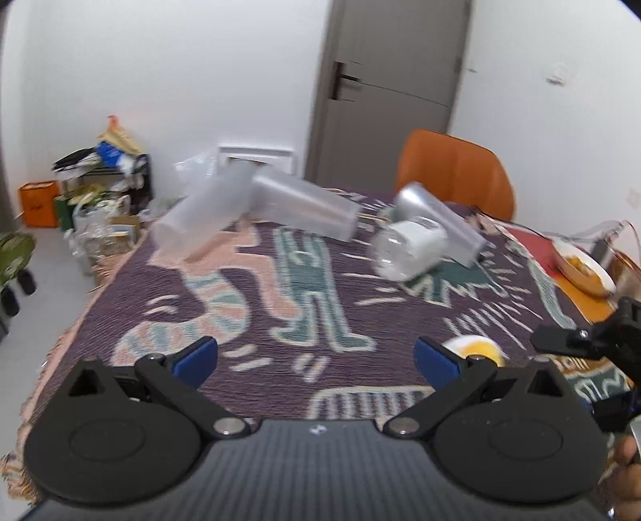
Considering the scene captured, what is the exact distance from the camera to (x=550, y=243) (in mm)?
610

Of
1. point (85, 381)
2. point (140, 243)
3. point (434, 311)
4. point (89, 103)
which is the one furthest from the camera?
point (89, 103)

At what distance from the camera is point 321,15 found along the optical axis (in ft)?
3.84

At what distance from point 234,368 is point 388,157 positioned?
1702 mm

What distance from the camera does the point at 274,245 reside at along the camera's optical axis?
373mm

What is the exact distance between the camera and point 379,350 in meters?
0.26

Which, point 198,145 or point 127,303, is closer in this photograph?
point 127,303

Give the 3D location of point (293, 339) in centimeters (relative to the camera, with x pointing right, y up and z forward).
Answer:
(-2.0, -6.2, 25.4)

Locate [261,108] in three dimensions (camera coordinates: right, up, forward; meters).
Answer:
(-0.306, 0.884, 1.460)

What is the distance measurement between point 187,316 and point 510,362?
329 millimetres

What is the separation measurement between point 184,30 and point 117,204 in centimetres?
103.6

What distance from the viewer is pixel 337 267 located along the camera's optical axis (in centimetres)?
35.2

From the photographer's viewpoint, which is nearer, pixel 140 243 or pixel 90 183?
pixel 140 243

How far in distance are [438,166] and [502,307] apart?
2.013ft

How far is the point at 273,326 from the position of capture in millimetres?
263

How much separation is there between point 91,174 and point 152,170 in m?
0.42

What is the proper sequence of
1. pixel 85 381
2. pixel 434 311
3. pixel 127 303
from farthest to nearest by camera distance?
pixel 434 311
pixel 127 303
pixel 85 381

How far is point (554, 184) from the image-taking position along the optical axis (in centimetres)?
83.3

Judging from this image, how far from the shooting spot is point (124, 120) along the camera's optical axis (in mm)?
1354

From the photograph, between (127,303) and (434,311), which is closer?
(127,303)

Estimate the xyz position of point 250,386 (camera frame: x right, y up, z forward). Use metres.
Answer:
(-0.050, -0.088, 0.207)

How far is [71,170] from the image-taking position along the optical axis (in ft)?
4.05

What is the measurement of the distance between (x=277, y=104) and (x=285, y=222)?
135.4 centimetres
